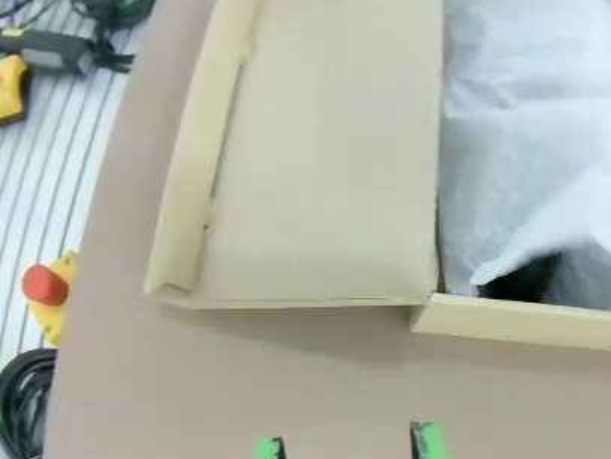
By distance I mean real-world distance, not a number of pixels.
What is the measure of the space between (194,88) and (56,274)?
235 millimetres

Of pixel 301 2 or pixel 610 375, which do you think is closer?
pixel 610 375

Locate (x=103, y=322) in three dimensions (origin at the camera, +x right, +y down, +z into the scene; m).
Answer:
(-0.174, 0.077, 0.441)

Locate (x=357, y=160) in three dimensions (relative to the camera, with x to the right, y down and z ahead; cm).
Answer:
(3.5, -4.7, 36.7)

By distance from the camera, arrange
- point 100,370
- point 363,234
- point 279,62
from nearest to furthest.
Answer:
point 363,234 < point 100,370 < point 279,62

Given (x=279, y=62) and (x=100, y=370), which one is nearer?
(x=100, y=370)

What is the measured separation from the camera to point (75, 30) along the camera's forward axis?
733mm

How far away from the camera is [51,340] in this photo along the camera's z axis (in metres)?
0.52

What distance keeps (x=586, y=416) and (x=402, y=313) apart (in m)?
0.17

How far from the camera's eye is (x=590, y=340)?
1.172 ft

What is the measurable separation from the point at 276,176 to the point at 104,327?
0.19 meters

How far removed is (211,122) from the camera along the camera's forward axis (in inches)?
18.69

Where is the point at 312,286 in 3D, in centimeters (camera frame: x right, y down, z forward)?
(0.4, 3.7, 35.1)

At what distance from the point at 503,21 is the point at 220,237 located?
0.28 metres

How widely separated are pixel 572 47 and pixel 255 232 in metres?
0.28

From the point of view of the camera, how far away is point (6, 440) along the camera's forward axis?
19.89 inches

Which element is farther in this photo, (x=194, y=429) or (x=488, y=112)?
(x=194, y=429)

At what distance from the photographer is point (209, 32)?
1.577ft

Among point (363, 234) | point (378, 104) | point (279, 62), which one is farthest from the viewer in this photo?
point (279, 62)

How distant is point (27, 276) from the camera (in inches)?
19.54

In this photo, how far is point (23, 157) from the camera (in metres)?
0.67

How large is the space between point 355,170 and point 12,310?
1.543ft

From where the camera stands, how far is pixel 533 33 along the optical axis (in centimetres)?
36.1
